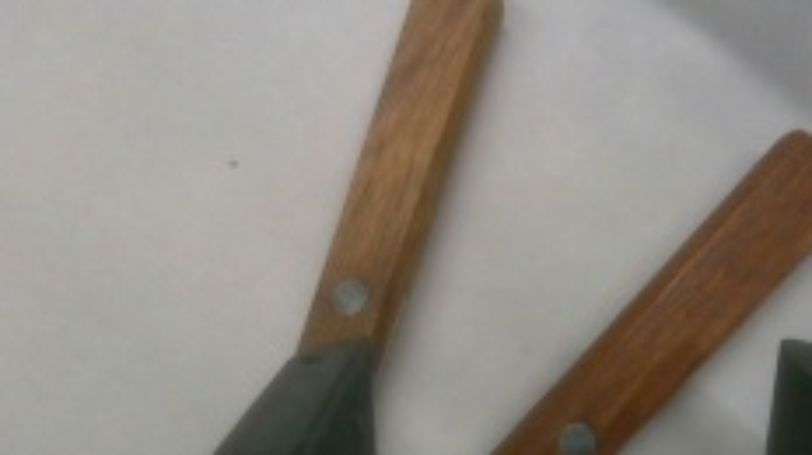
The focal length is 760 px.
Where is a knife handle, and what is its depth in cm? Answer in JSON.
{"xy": [796, 194], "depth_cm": 12.0}
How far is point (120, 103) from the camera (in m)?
0.150
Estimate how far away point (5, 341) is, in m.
0.144
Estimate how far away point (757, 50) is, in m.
0.137
